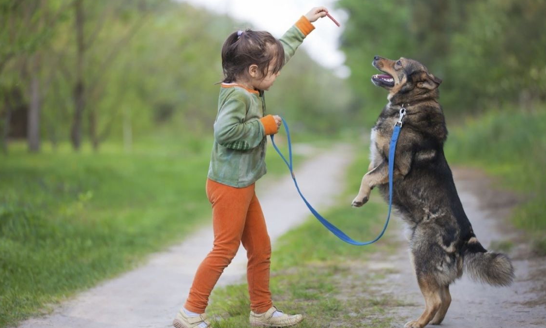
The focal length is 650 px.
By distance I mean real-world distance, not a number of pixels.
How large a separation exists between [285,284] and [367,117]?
113ft

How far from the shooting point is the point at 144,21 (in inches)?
855

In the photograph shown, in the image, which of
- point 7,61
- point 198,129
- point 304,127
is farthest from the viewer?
point 304,127

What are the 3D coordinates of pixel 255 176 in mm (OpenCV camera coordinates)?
(-119, 84, 4515)

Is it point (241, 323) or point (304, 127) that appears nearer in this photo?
point (241, 323)

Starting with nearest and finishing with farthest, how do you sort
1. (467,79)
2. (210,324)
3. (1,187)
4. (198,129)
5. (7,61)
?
1. (210,324)
2. (1,187)
3. (7,61)
4. (467,79)
5. (198,129)

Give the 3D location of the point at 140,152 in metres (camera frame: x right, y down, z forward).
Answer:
(-4.56, -0.38, 22.44)

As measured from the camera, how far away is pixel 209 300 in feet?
19.5

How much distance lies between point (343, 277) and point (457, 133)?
55.0 feet

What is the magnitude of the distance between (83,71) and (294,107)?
3592 cm

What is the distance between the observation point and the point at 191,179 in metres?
14.7

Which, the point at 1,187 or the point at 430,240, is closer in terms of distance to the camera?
the point at 430,240

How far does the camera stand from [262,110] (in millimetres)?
4679

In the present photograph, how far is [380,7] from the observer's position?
29.9 metres

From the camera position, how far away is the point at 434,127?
16.0ft

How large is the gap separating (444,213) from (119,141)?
82.7 ft

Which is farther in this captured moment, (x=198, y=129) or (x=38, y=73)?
(x=198, y=129)

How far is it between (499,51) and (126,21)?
11.5 metres

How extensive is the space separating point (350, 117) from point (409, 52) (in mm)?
32381

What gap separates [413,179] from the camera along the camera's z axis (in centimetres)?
479

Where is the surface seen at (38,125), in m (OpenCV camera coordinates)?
(-6.72, -1.11, 18.67)

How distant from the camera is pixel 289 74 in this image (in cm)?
5321

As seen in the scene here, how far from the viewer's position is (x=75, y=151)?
1955 centimetres
